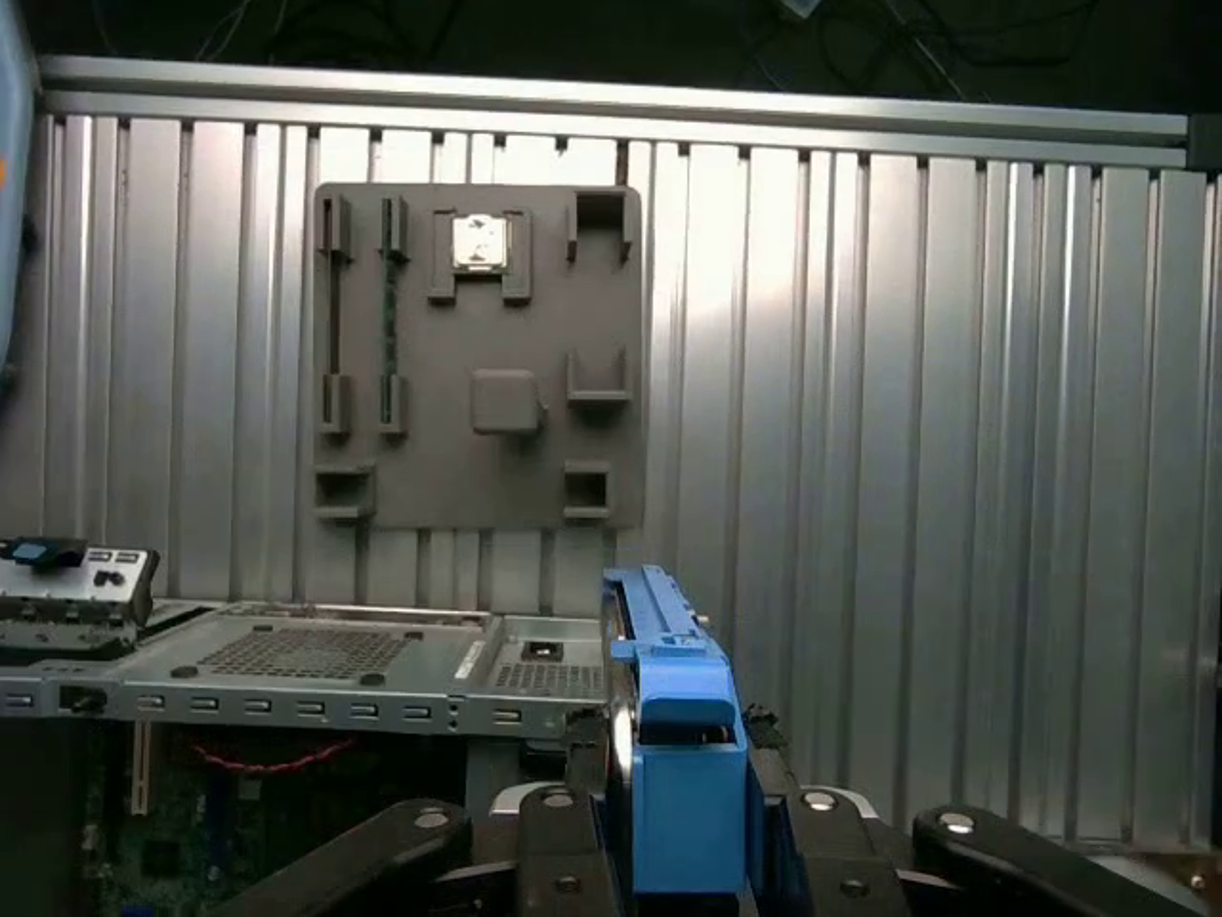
The camera sees the grey plastic holder plate at (482, 306) at a depth of 476mm.
The span of the grey plastic holder plate at (482, 306) from edge to edge is 202mm.
